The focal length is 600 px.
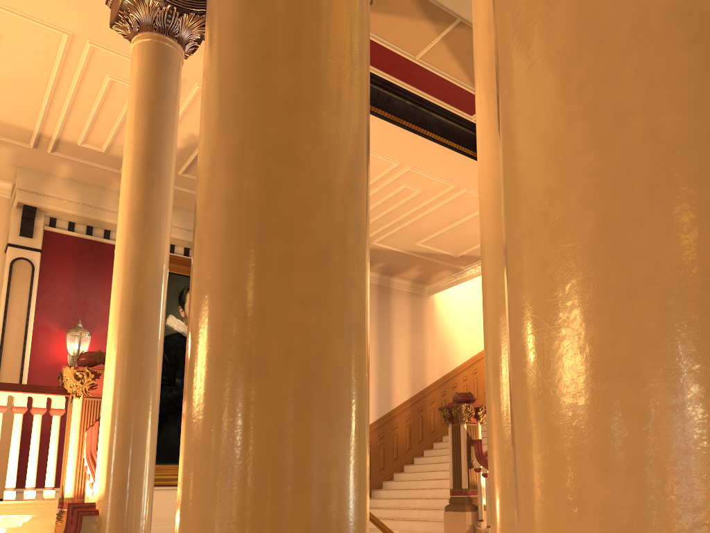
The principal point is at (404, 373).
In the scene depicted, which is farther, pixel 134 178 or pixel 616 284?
pixel 134 178

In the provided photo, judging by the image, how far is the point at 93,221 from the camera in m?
8.41

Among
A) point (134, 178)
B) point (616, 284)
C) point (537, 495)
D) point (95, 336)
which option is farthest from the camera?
point (95, 336)

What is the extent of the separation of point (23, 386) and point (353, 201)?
456 cm

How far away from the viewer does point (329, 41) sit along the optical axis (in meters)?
1.17

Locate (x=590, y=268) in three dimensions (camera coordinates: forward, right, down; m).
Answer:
(0.42, 0.13, -0.07)

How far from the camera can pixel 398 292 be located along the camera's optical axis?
12240mm

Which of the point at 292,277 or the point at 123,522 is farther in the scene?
the point at 123,522

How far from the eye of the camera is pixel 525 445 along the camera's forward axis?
486 millimetres

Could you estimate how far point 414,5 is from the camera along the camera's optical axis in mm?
5186

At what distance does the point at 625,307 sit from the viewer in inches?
15.9

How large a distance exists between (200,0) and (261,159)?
171 inches

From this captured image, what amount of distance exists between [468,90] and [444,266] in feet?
17.7

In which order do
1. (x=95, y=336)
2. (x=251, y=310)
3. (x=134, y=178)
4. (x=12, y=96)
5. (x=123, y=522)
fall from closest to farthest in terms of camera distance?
(x=251, y=310), (x=123, y=522), (x=134, y=178), (x=12, y=96), (x=95, y=336)

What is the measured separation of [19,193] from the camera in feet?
25.4

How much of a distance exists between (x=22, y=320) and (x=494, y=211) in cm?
796

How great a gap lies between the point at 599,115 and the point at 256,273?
28.5 inches

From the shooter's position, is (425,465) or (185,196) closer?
(185,196)

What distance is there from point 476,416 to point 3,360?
6.00m

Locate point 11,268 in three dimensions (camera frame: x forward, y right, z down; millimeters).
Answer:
(7759, -5053, -1360)

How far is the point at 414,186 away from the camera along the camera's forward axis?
8.51 meters

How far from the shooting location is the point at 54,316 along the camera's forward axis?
26.6ft

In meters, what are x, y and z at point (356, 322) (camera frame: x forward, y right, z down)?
(1.13, -0.09, -0.10)
